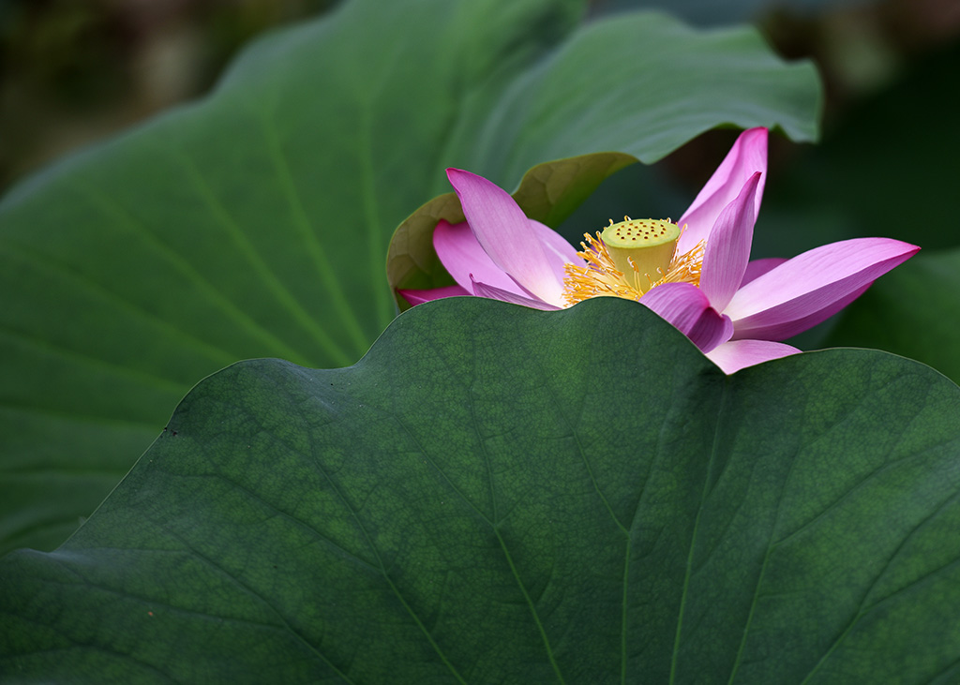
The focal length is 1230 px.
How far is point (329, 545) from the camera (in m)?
0.461
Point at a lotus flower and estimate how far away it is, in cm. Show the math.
Pixel: (666, 263)
Opposite edges: (435, 244), (911, 255)
Apparent span = √((911 - 435)² + (255 - 244)²) = 476 px
True span ≈ 19.6 cm
Depth = focal length × true span / apparent span = 1230 × 19.6 / 476 = 50.6 cm
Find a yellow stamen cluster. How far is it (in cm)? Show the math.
Pixel: (622, 282)
Opposite edges: (563, 278), (700, 267)
Apparent span = √((700 - 563)² + (278 - 267)²) = 137 px
True span ≈ 6.0 cm
Depth = focal length × true span / apparent span = 1230 × 6.0 / 137 = 53.9 cm
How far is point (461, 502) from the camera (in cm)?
46.6
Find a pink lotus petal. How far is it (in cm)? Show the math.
Pixel: (812, 286)
Opposite edges: (733, 324), (914, 245)
Apparent span = √((914 - 733)² + (324 - 245)²) = 197 px
True span ≈ 7.8 cm
Depth = focal length × true span / apparent span = 1230 × 7.8 / 197 = 48.7 cm
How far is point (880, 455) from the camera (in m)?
0.460
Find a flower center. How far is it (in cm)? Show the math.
Pixel: (631, 260)
Opposite edges: (563, 277), (705, 244)
Apparent span = √((705 - 563)² + (277 - 244)²) = 146 px
True span ≈ 6.2 cm
Depth = focal length × true span / apparent span = 1230 × 6.2 / 146 = 52.2 cm
